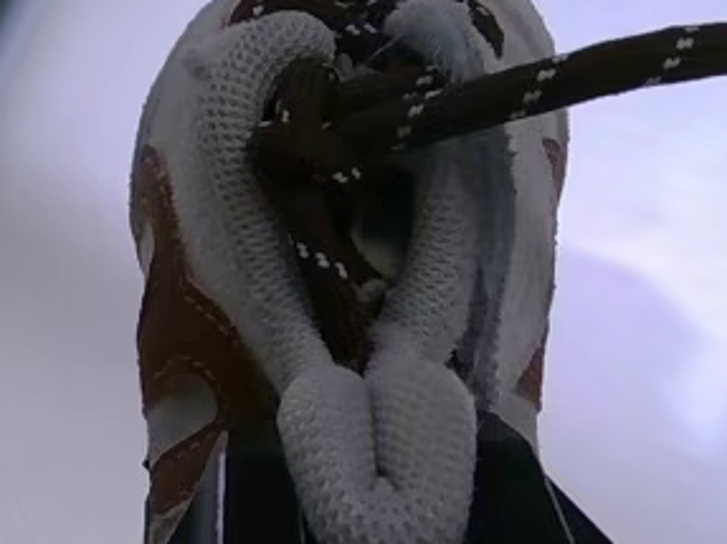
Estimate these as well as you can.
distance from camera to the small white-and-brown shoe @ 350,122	3.6 in
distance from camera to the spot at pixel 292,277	3.7 in
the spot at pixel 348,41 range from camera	4.1 in
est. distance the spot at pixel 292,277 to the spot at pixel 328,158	0.4 in
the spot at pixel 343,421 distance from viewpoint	2.9 in
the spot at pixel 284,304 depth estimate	3.6 in
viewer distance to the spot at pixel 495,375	3.6 in
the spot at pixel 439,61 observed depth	3.9 in
